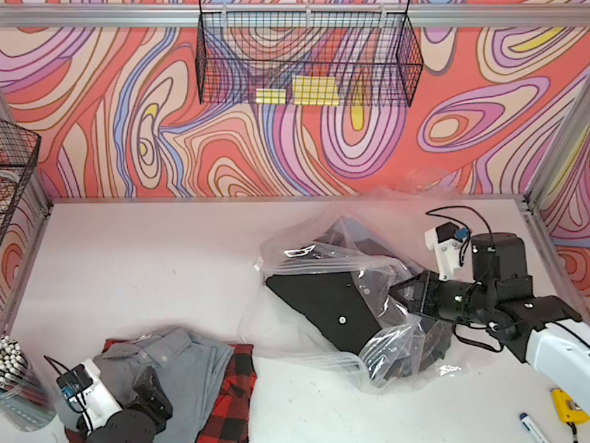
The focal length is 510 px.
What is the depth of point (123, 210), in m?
1.270
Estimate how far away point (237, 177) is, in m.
1.228
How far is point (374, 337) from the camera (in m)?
0.778
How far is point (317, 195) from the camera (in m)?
1.268
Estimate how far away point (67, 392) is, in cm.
63.1
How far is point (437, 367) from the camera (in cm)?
94.3
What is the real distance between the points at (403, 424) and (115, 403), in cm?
49.6
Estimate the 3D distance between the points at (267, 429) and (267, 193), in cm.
59.0
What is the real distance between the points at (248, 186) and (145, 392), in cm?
66.3
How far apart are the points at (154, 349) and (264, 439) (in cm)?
24.1
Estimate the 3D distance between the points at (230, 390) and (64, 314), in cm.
64.7
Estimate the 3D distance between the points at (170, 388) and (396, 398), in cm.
39.9
